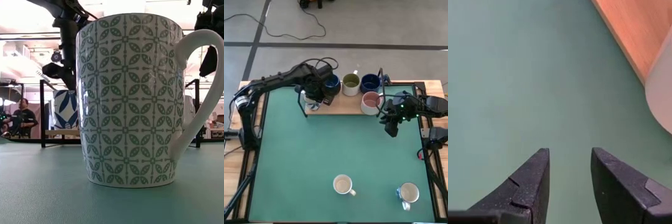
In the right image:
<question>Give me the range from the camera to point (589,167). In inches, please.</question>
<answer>~10.8 inches</answer>
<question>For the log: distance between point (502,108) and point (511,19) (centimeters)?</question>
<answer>~13.7 centimeters</answer>
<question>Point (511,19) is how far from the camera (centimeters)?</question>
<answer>~35.7 centimeters</answer>
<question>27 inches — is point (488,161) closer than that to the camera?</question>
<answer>yes</answer>
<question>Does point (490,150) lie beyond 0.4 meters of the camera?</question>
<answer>no</answer>
